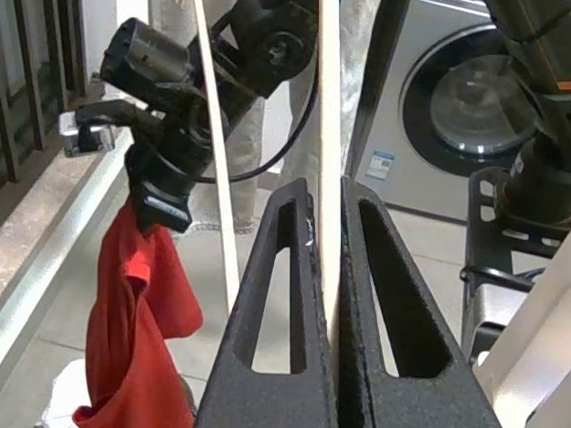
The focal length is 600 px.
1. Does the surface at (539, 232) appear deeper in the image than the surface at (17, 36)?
No.
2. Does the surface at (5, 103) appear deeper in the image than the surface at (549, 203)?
Yes.
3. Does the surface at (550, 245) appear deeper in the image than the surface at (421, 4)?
No.
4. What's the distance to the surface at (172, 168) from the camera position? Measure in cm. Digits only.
56.1
